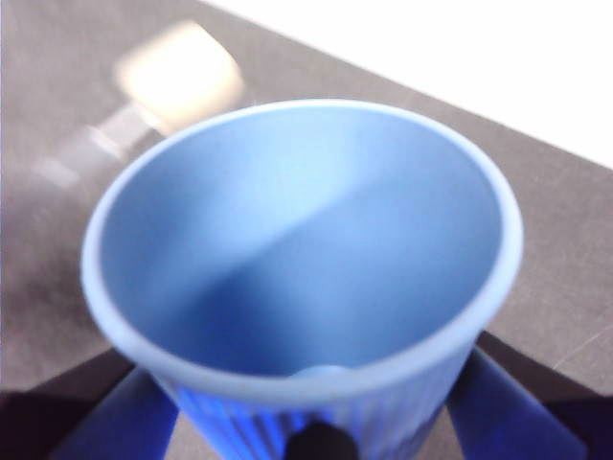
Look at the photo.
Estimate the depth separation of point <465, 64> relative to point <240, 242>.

53.3 cm

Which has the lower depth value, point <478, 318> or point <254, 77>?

Point <478, 318>

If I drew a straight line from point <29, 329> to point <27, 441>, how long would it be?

35.1 cm

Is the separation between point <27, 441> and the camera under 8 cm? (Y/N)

Y

